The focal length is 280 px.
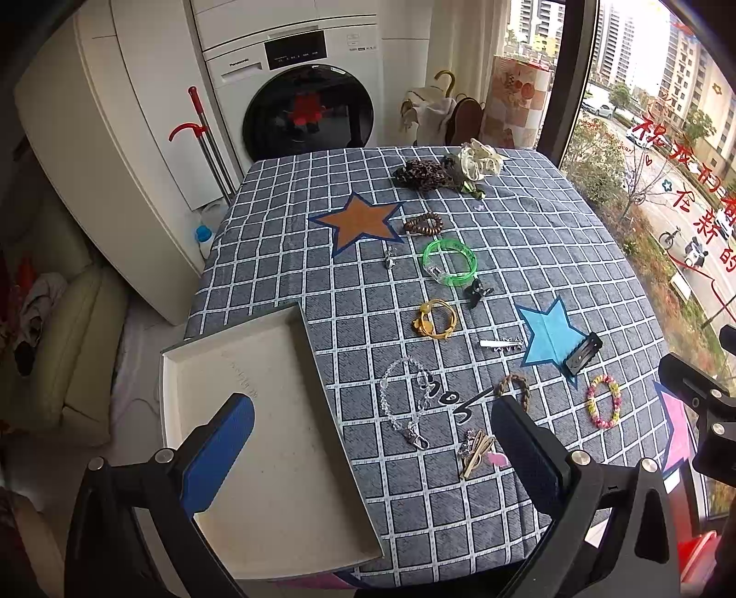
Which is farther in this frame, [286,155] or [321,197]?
[286,155]

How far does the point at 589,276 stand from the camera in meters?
0.368

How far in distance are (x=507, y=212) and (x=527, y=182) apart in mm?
155

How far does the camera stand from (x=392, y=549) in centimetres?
21.3

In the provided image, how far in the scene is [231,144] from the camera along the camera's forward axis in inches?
32.04

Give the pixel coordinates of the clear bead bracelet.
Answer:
[399,391]

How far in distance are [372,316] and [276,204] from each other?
31.2cm

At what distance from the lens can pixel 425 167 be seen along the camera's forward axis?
45.6cm

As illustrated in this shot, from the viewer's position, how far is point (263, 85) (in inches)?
26.15

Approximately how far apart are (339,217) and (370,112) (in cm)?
75.5

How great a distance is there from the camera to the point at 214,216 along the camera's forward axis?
1.006m

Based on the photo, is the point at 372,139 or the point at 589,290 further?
the point at 372,139

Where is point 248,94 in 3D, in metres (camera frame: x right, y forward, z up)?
(-0.415, 0.676, 0.739)

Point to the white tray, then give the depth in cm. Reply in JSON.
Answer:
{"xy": [276, 543], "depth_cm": 21.5}

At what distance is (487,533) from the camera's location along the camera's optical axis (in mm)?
212

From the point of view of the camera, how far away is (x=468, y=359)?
12.45 inches

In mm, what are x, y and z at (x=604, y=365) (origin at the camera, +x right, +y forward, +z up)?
(324, 292, -72)

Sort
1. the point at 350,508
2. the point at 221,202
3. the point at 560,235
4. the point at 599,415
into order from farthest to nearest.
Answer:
1. the point at 221,202
2. the point at 560,235
3. the point at 599,415
4. the point at 350,508

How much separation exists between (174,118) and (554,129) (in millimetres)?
1348
